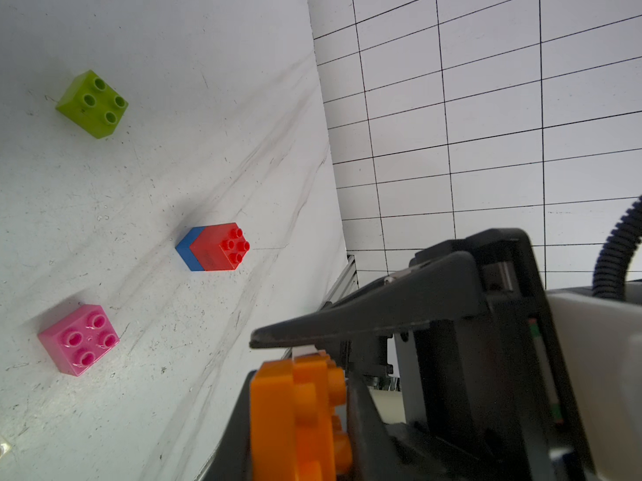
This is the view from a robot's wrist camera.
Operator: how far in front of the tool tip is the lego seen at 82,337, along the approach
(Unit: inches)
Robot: About 3.2 inches, forward only.
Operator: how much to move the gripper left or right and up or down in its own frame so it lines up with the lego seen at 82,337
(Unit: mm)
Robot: Shift 154 millimetres left and 67 millimetres down.
